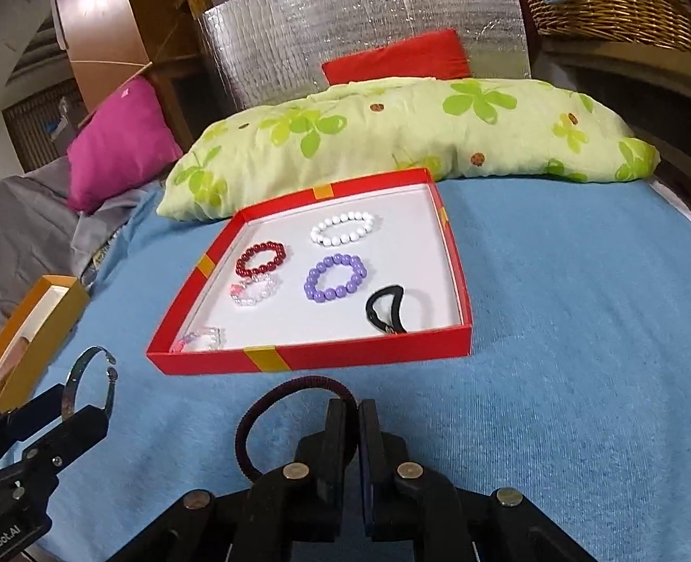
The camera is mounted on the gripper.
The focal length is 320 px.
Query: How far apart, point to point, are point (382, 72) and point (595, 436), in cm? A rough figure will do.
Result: ~93 centimetres
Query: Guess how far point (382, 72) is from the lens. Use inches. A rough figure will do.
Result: ~30 inches
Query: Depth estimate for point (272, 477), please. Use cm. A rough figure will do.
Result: ~7 centimetres
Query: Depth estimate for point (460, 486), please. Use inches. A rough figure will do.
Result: ~5 inches
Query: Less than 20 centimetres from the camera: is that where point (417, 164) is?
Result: no
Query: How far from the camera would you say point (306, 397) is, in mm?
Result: ~202 millimetres
